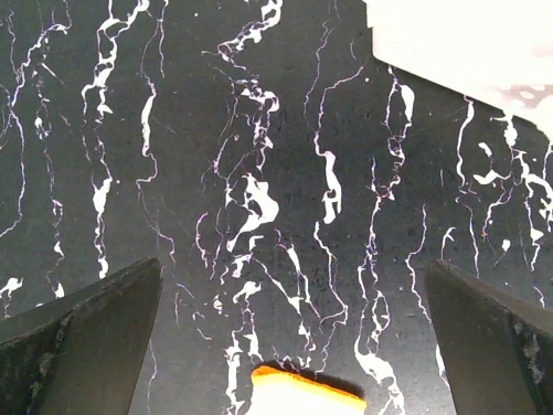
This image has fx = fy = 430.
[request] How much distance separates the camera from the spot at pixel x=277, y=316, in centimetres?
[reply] Roughly 30.8 centimetres.
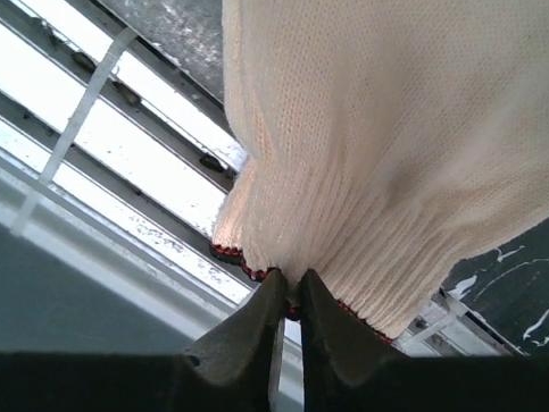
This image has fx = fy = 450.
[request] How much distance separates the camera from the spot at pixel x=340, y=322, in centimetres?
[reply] Roughly 9.6 centimetres.
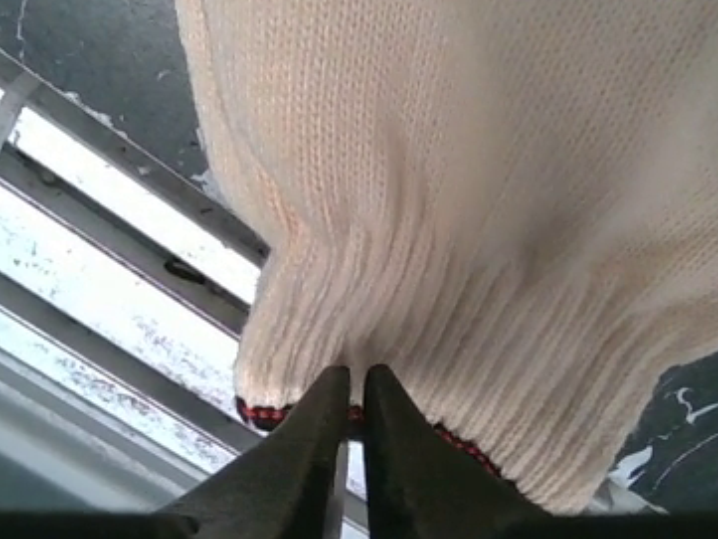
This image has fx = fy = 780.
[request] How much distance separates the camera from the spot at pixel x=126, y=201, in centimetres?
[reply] Roughly 15.6 centimetres.
